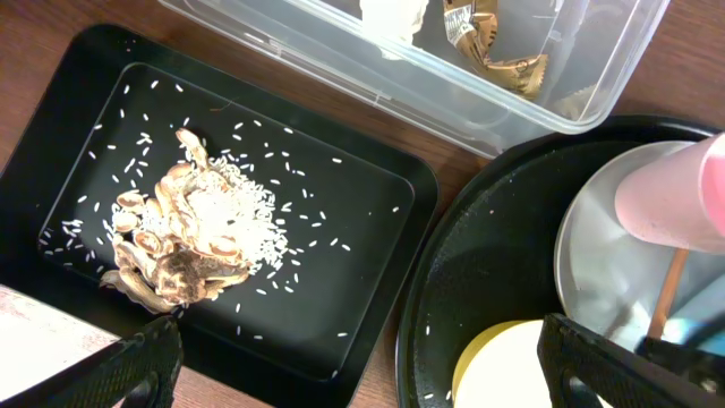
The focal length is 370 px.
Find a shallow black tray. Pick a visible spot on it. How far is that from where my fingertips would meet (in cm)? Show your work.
Where the fingertips would meet: pixel (359, 335), depth: about 9.5 cm
Shallow black tray: pixel (484, 285), depth: about 28.5 cm
Forward = object depth - fingertip depth = 28.5 - 9.5 = 19.0 cm
Right of the fingertips: about 9.5 cm
Down from the fingertips: about 2.8 cm
Straight-line distance = sqrt(forward^2 + right^2 + down^2) = sqrt(19.0^2 + 9.5^2 + 2.8^2) = 21.4 cm
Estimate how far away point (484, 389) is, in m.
0.231
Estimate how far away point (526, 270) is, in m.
0.286
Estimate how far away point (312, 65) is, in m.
0.290
